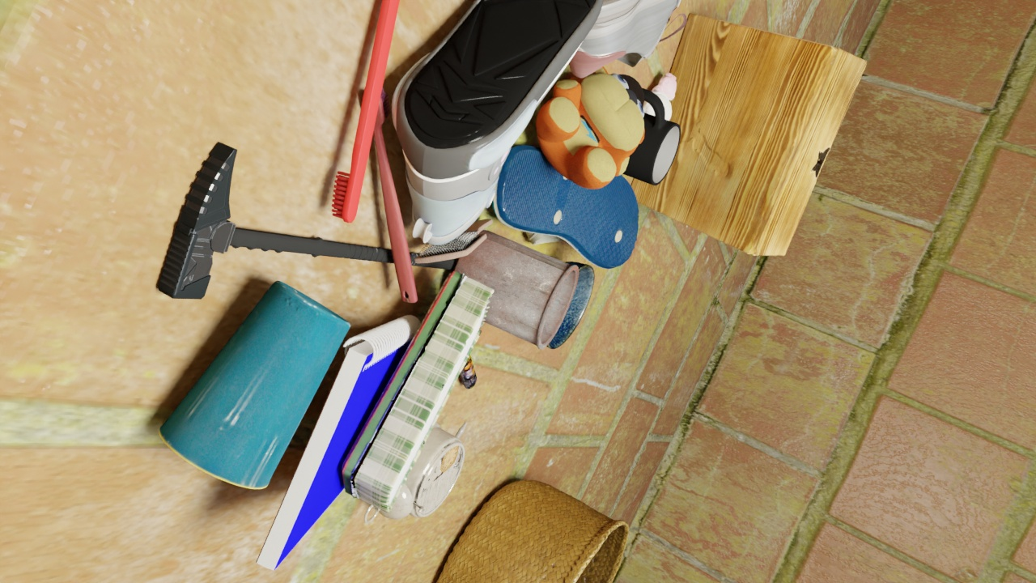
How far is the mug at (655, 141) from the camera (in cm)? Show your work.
Edges: (649, 91), (653, 185)
True size across the view ~ 11.5 cm
Apparent size = sqrt((653 - 649)**2 + (185 - 91)**2) = 94 px
Focal length ~ 740 px
Distance = focal length * true size / apparent size = 740 * 11.5 / 94 = 90.5 cm
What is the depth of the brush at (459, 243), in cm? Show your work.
Edges: (413, 262), (491, 223)
True size across the view ~ 8.0 cm
Apparent size = sqrt((491 - 413)**2 + (262 - 223)**2) = 87 px
Distance = focal length * true size / apparent size = 740 * 8.0 / 87 = 68.0 cm
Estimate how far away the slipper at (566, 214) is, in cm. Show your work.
Edges: (497, 182), (638, 231)
True size across the view ~ 17.1 cm
Apparent size = sqrt((638 - 497)**2 + (231 - 182)**2) = 149 px
Distance = focal length * true size / apparent size = 740 * 17.1 / 149 = 84.9 cm
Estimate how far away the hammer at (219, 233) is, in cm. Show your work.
Edges: (164, 256), (392, 256)
True size across the view ~ 17.7 cm
Apparent size = 392 - 164 = 228 px
Distance = focal length * true size / apparent size = 740 * 17.7 / 228 = 57.4 cm
